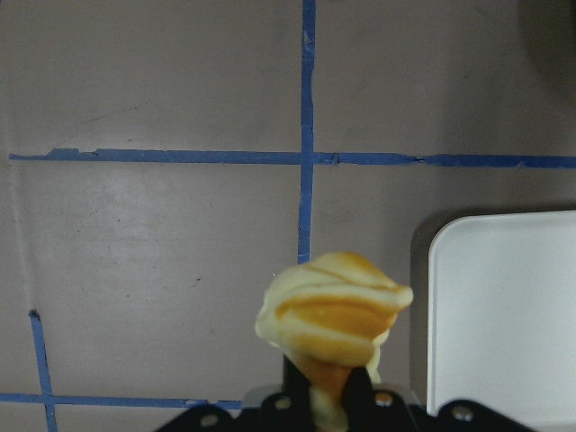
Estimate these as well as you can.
1. Pixel (103, 319) further away than pixel (463, 60)?
Yes.
2. I want to know how far pixel (344, 232) is from pixel (364, 57). In cm, please. Leave out the unit.
14
3. I'm checking: pixel (466, 84) further than 50 cm from the camera?
No.
4. What's the depth of pixel (344, 232) in this frame? In cm, please. Leave out the unit.
36
5. Depth reading at pixel (364, 57)? In cm, please. Leave out the unit.
32
6. what's the real distance pixel (379, 88) to pixel (463, 60)
In cm, please. Leave out the unit.
7
